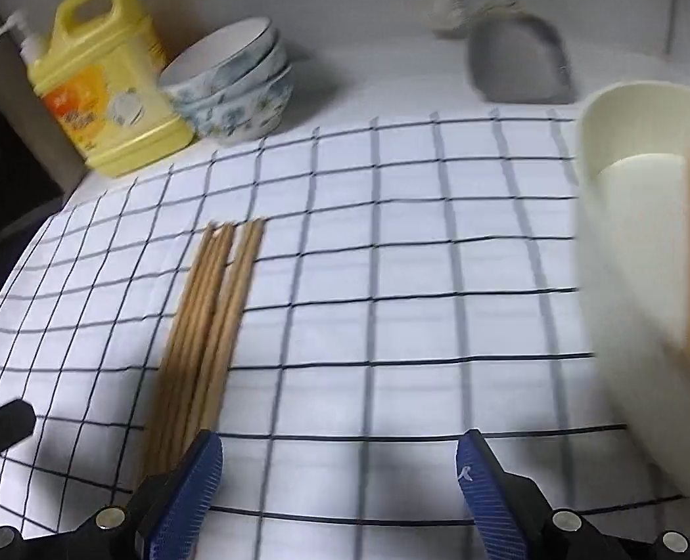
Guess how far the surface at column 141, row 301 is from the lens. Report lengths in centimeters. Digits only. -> 26.7
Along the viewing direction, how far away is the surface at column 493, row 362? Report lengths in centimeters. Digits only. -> 18.5
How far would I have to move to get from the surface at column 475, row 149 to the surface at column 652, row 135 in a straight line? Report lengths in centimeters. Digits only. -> 13.8
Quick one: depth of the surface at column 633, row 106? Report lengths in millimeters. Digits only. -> 196
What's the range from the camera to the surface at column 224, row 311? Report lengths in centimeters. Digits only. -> 23.7
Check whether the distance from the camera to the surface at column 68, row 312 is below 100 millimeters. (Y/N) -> N
